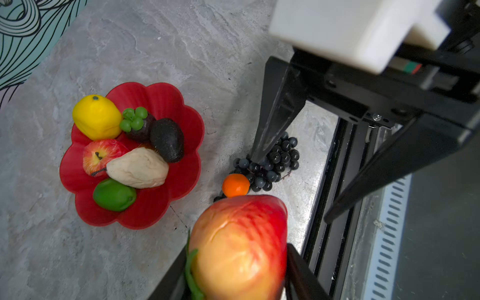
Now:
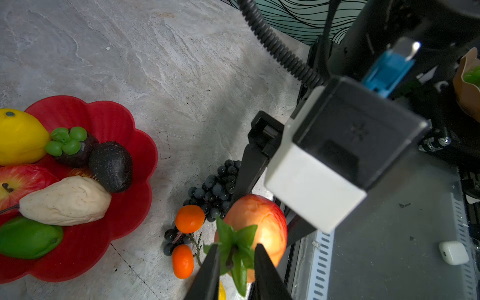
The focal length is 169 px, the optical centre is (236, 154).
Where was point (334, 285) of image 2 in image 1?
[405, 273]
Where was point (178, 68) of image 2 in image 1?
[219, 45]
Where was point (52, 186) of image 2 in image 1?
[126, 155]
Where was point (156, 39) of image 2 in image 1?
[198, 21]
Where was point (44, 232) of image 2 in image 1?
[123, 191]
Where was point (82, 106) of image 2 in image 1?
[142, 90]
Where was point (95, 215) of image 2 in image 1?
[157, 180]
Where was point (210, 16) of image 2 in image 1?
out of view
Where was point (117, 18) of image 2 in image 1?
[164, 9]
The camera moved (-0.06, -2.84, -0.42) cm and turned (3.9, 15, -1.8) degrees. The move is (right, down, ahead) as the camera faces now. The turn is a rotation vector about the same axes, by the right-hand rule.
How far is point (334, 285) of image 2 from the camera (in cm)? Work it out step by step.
In image 1: (405, 273)
Lens distortion: small, but non-square pixels can throw off triangulation
Depth: about 32.2 cm
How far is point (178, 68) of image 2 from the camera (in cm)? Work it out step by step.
In image 1: (219, 45)
Lens distortion: small, but non-square pixels can throw off triangulation
Depth: about 40.1 cm
